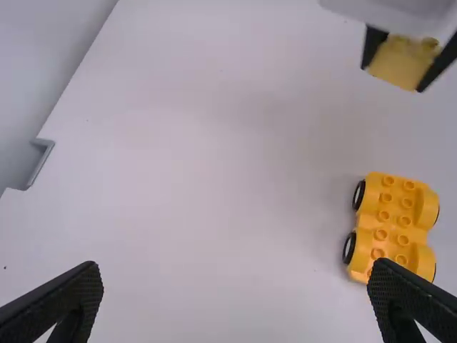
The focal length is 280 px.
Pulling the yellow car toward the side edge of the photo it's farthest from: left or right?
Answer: Left.
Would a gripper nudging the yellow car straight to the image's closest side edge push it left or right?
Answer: Right.
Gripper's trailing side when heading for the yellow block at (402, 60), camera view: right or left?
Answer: Left.
